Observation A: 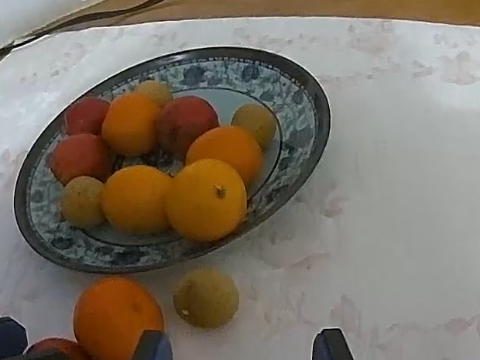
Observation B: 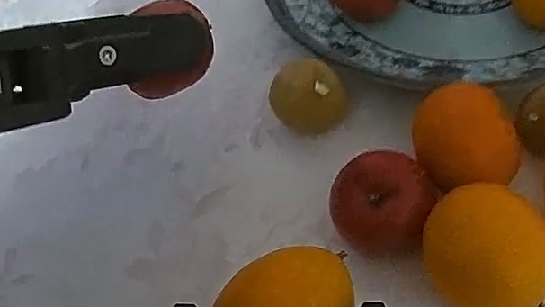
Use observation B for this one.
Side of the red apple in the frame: right.
